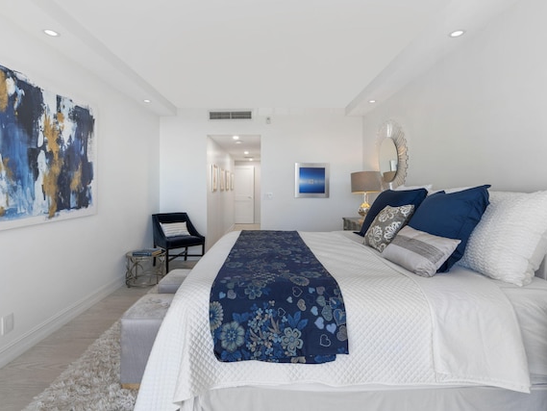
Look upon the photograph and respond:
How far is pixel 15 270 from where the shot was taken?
212 cm

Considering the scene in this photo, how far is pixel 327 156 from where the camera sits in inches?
192

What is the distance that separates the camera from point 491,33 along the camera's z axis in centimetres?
210

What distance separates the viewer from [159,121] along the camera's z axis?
480 cm

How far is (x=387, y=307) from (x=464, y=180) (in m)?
1.74

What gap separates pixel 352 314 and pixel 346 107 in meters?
4.14

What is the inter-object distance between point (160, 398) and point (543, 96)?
8.46ft

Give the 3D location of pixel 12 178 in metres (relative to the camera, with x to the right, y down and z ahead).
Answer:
(-1.84, -0.19, 2.04)

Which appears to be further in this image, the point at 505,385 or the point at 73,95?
the point at 73,95

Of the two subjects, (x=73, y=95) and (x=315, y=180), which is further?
(x=315, y=180)

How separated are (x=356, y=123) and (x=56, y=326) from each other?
469 cm

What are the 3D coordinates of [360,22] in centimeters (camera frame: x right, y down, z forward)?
(68, -142, 223)

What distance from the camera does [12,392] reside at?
5.66ft

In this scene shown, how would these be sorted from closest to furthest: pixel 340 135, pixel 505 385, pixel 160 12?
pixel 505 385
pixel 160 12
pixel 340 135

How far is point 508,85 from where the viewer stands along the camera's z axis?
1.96 metres

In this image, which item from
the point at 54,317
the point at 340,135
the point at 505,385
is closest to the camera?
the point at 505,385

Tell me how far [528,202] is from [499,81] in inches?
42.7

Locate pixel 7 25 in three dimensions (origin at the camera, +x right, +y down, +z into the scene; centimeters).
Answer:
(-187, -126, 203)

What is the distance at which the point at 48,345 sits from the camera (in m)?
2.25

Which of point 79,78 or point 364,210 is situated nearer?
point 79,78

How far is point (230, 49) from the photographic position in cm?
265

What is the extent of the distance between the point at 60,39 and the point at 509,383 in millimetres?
3564

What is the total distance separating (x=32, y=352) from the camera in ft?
7.01
